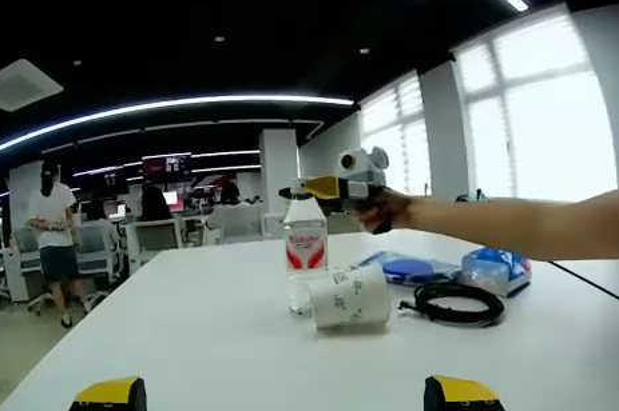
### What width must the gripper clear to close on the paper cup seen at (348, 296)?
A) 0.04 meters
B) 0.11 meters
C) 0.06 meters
C

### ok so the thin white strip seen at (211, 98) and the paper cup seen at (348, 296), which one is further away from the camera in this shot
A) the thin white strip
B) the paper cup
A

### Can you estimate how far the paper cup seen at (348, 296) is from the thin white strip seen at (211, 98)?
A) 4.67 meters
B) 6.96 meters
A

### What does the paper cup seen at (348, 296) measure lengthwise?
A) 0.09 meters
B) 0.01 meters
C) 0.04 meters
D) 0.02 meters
A

